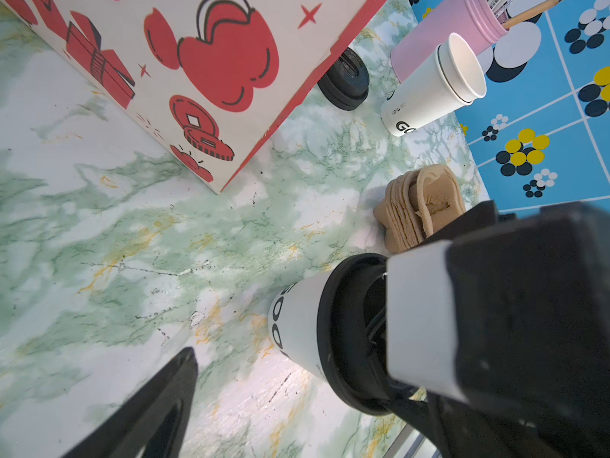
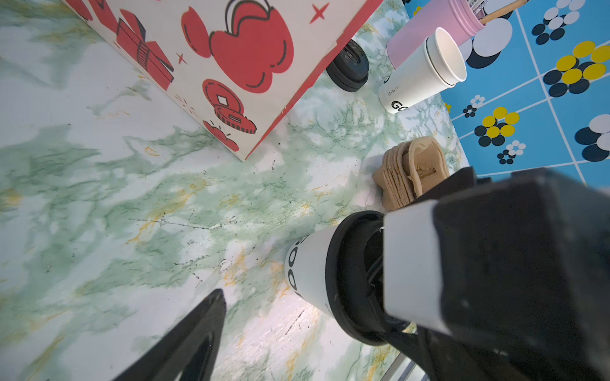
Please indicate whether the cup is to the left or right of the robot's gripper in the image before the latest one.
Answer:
right
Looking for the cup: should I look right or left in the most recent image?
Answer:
right
